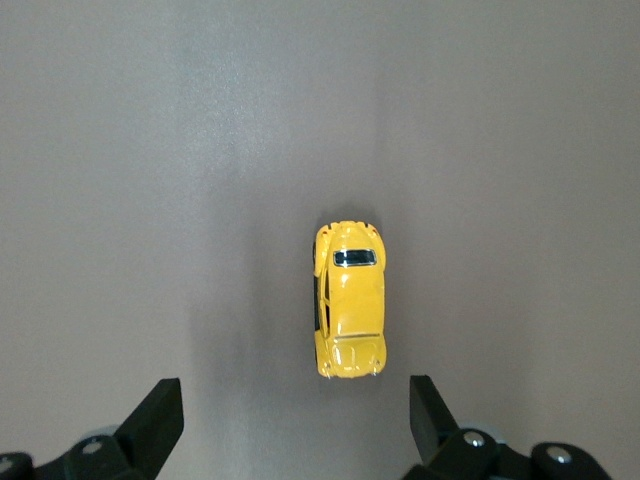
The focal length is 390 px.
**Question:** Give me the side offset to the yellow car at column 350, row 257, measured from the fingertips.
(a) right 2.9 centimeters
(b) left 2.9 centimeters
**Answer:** a

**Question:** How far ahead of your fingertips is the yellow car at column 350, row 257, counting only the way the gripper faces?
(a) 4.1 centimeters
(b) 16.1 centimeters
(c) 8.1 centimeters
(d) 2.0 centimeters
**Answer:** c

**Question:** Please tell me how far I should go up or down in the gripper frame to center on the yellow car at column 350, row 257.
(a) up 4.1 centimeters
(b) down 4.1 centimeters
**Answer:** a

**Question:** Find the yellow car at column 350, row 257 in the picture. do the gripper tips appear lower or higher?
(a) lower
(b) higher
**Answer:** a

